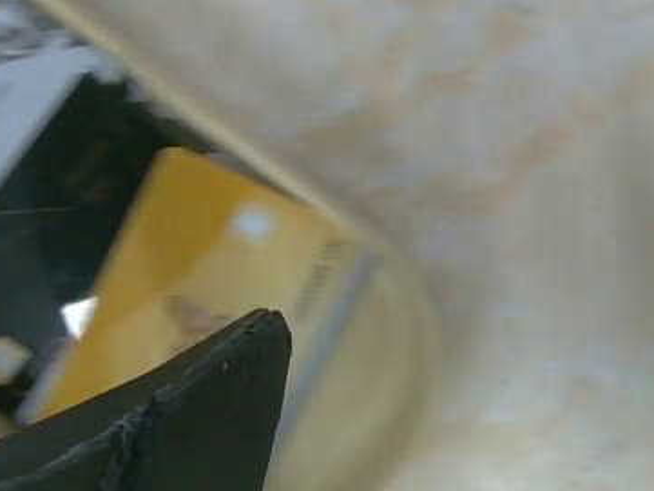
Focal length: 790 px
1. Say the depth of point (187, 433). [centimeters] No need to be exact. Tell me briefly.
The estimated depth of point (187, 433) from the camera is 11 cm.
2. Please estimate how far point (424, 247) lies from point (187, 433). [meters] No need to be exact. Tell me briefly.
The real-world distance between point (424, 247) and point (187, 433) is approximately 0.12 m.
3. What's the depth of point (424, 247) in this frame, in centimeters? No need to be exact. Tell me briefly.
The z-distance from the camera to point (424, 247) is 22 cm.
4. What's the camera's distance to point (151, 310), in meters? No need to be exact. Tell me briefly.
In this image, the depth of point (151, 310) is roughly 0.21 m.
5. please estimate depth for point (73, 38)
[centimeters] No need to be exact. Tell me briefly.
Measured from the camera, point (73, 38) is 22 cm away.
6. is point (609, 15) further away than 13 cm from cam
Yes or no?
yes
